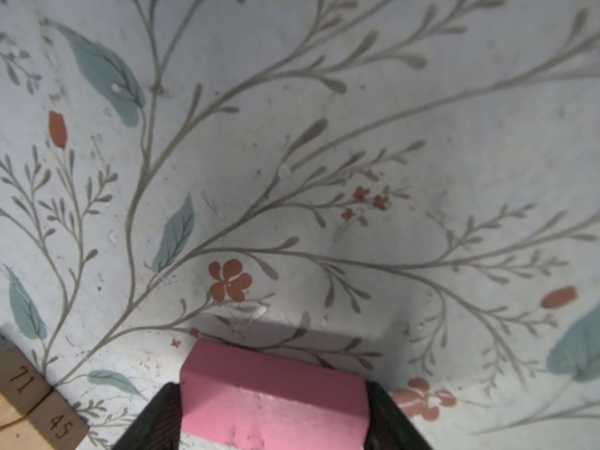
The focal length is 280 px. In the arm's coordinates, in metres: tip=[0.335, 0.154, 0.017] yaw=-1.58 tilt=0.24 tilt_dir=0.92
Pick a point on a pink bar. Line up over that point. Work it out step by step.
Pink bar: pixel (288, 410)
Spot straight below the gripper: (269, 398)
Error right in the picture: about 0.008 m
Error up in the picture: about 0.004 m
Picture right, in the arm's axes = (cos(yaw), sin(yaw)) = (cos(-1.58), sin(-1.58)) = (-0.009, -1.000)
Picture up, in the arm's axes = (-sin(yaw), cos(yaw)) = (1.000, -0.009)
Move = error right * picture right + error up * picture up = 0.008 * (-0.009, -1.000) + 0.004 * (1.000, -0.009) = (0.004, -0.008) m
New position = tip + move = (0.335, 0.154) + (0.004, -0.008) = (0.339, 0.146) m
Distance to move = sqrt(0.004^2 + (-0.008)^2) = 0.009 m
Lined up to begin with (within 0.02 m)? 0.009 < 0.02, so yes
